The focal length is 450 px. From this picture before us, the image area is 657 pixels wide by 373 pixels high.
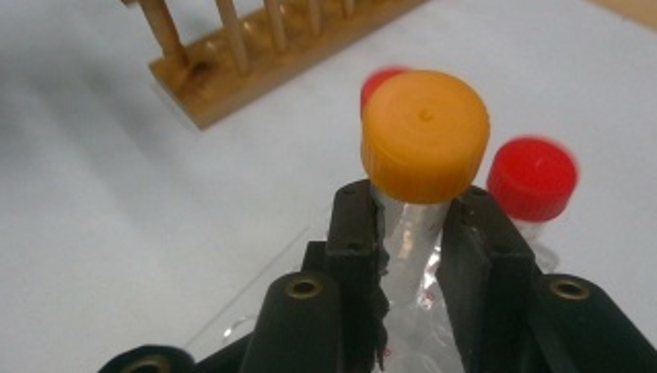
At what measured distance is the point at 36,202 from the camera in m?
0.278

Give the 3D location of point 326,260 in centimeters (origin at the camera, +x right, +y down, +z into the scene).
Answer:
(0.0, 1.3, 7.7)

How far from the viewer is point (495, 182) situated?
104 millimetres

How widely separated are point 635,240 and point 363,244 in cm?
21.8

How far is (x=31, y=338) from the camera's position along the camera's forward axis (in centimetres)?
22.8

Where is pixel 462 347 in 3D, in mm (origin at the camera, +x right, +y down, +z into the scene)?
(25, 30, 82)

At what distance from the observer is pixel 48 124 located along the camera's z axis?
1.039 ft

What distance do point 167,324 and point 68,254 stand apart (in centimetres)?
7.5

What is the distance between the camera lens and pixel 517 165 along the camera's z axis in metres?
0.107

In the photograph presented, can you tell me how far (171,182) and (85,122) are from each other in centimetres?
8.8

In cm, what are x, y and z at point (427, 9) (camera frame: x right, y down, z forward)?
(8.0, -14.3, 35.8)

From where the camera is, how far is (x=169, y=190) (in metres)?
0.274

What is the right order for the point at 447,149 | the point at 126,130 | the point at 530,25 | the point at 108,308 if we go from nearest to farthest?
the point at 447,149 → the point at 108,308 → the point at 126,130 → the point at 530,25

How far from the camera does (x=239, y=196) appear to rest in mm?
266

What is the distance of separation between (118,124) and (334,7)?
175 mm

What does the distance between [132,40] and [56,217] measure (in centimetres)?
16.3

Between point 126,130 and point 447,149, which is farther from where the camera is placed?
point 126,130

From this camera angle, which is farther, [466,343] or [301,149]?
[301,149]

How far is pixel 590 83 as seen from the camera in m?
0.295

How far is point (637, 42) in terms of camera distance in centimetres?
31.5

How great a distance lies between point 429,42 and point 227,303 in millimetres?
235

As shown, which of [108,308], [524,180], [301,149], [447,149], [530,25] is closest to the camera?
[447,149]

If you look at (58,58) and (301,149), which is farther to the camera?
(58,58)
